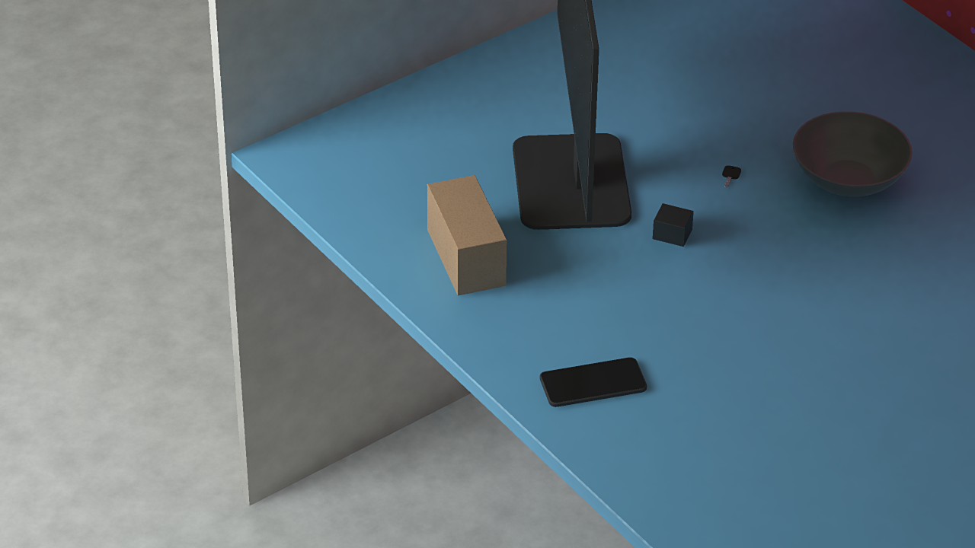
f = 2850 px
Going straight from the phone at pixel 592,382 to the key at pixel 730,173 covers 1.7 feet.
The z-distance from the camera to the phone at pixel 592,382 is 13.4 feet.
The camera depth at the monitor at pixel 567,158 is 14.6 feet.
The distance between the lens and pixel 807,485 is 12.9 feet.
